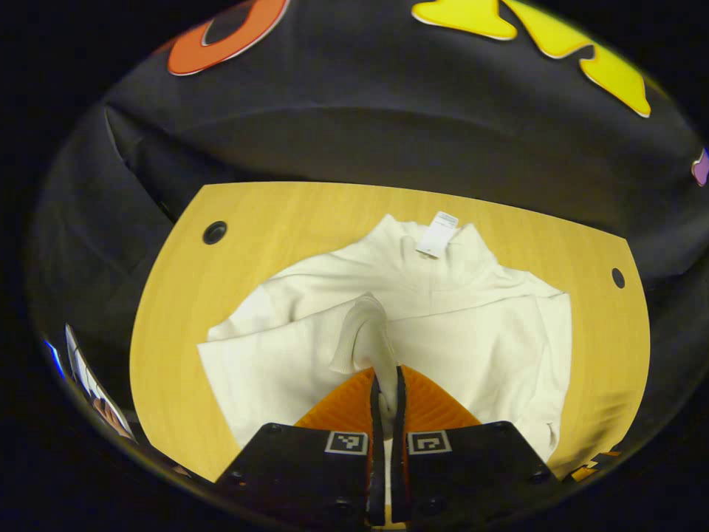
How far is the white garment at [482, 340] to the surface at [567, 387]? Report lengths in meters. 0.182
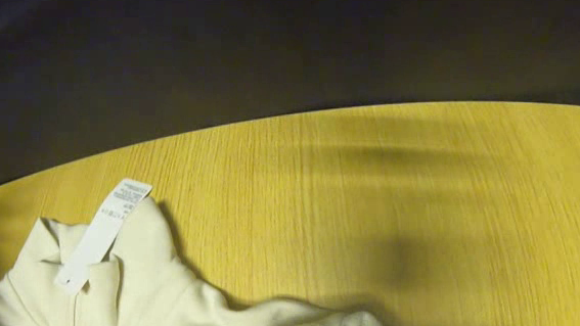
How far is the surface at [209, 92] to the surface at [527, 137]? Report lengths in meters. 0.271
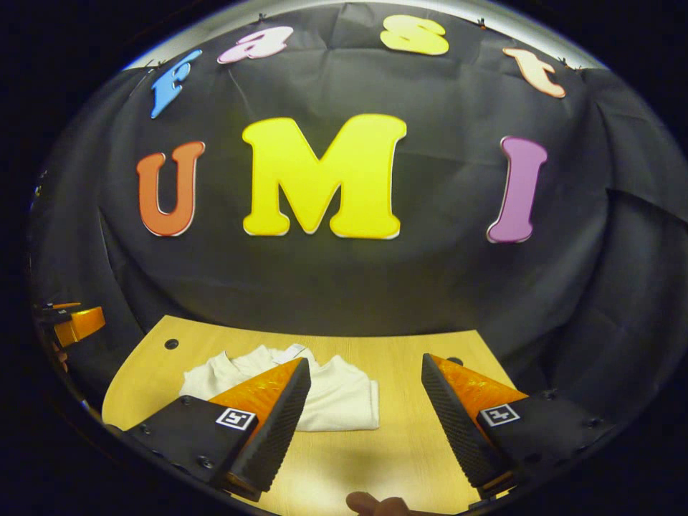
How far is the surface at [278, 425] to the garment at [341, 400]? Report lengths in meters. 0.450
